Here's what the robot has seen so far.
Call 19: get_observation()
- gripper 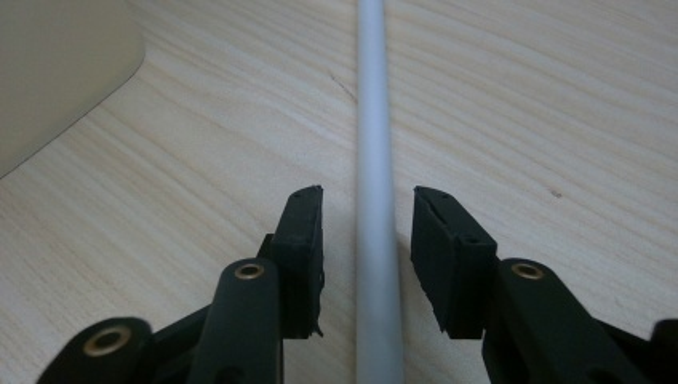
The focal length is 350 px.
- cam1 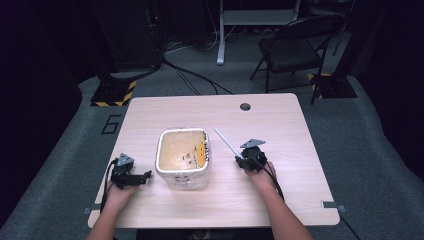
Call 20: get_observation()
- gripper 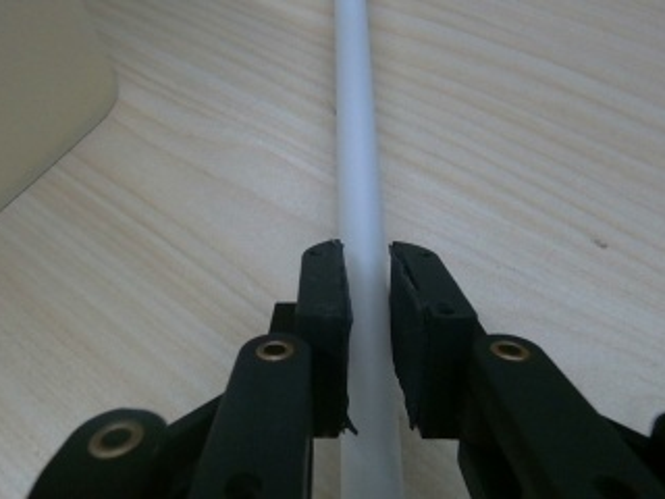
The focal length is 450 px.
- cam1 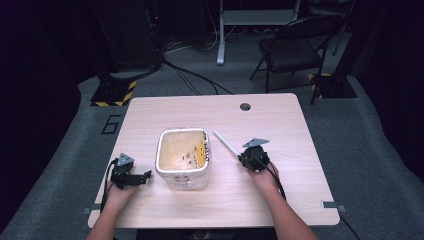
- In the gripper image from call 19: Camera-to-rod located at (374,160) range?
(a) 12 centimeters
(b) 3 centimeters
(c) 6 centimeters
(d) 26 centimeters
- a
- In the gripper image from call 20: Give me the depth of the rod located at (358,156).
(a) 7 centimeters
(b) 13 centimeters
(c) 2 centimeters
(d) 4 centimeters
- b
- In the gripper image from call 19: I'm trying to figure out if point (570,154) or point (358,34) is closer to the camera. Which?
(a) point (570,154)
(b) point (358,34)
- a
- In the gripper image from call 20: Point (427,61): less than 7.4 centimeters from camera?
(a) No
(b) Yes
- a
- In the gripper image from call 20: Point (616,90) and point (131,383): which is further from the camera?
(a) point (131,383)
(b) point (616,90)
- b
